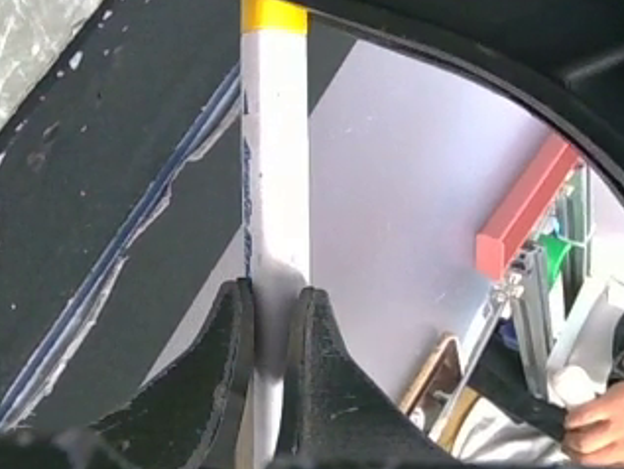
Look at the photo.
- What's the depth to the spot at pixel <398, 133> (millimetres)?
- 425 millimetres
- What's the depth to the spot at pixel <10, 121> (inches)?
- 8.7 inches
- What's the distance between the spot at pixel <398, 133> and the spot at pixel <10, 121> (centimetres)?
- 24.6 centimetres
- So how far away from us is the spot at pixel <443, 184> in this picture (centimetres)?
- 50.7 centimetres
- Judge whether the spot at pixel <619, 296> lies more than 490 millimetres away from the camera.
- Yes
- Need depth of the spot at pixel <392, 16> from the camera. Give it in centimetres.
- 12.3 centimetres
